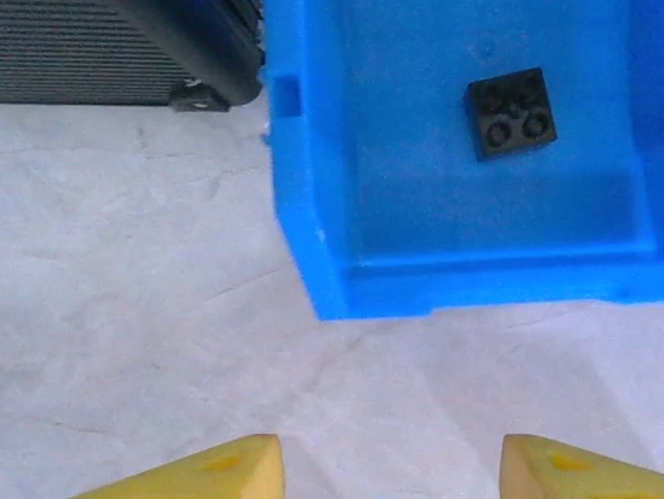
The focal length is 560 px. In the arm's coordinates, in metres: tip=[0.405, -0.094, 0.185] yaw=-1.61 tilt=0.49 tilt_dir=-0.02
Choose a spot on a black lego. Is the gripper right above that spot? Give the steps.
Black lego: at (511, 111)
Where the gripper would land: (392, 345)
Error right in the image ~ 0.051 m
Error up in the image ~ 0.100 m
Image right, in the arm's axes = (cos(yaw), sin(yaw)) = (cos(-1.61), sin(-1.61)) = (-0.039, -0.999)
Image up, in the arm's axes = (-sin(yaw), cos(yaw)) = (0.999, -0.039)
Move = error right * image right + error up * image up = 0.051 * (-0.039, -0.999) + 0.100 * (0.999, -0.039) = (0.098, -0.055) m
Target = tip + move = (0.405, -0.094) + (0.098, -0.055) = (0.503, -0.149) m
Distance to move = sqrt(0.098**2 + (-0.055)**2) = 0.112 m
Lined up (within 0.02 m)? 0.112 >= 0.02, so no
